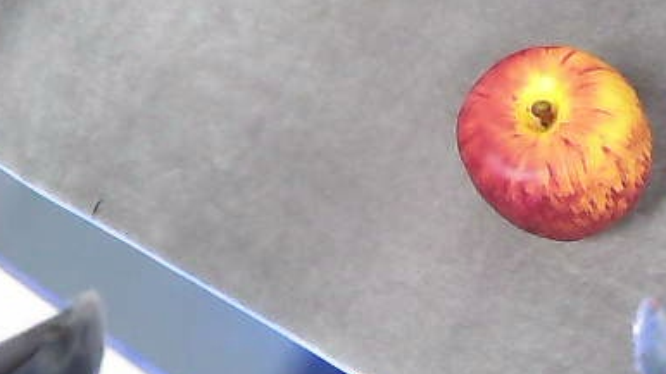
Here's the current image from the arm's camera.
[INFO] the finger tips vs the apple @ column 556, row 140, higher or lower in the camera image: Lower.
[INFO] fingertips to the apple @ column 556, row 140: 159 mm.
